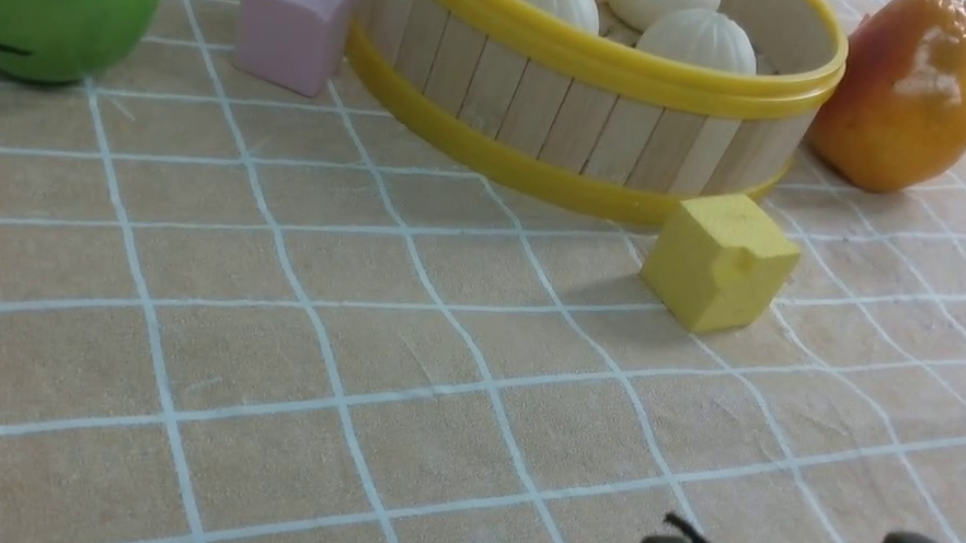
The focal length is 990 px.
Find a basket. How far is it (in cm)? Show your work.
Position in the image: (620, 131)
Endpoints: (368, 89), (832, 89)
Span in the image = 832 − 368 = 464 px
Actual span ≈ 18.3 cm
Depth = focal length × actual span / span in the image = 990 × 18.3 / 464 = 39.0 cm
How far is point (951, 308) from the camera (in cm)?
41.8
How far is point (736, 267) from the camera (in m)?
0.338
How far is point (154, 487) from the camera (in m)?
0.244
